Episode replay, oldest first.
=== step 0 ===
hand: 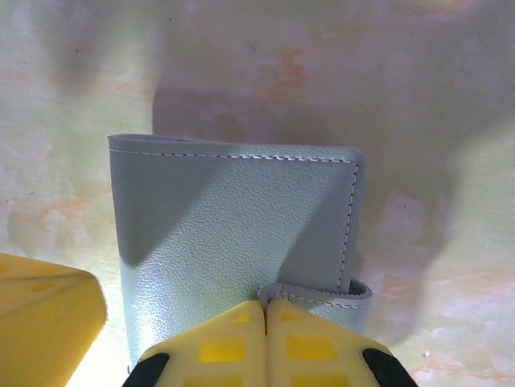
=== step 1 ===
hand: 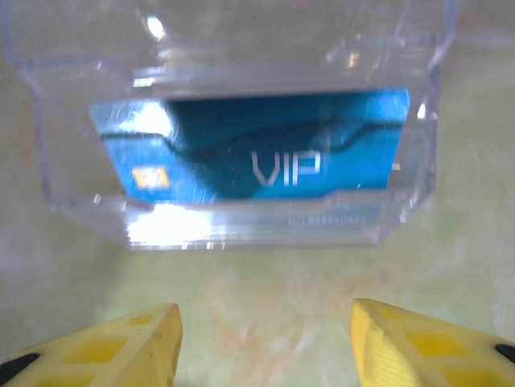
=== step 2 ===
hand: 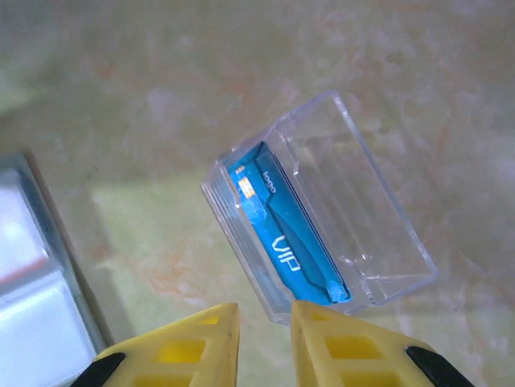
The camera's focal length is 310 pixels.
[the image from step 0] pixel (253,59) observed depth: 9.3 cm
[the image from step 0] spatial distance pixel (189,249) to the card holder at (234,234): 1.5 cm
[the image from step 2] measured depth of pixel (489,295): 20.8 cm
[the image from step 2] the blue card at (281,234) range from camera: 17.2 cm
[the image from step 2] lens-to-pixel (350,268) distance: 15.3 cm
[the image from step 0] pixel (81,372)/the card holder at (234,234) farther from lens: pixel (81,372)
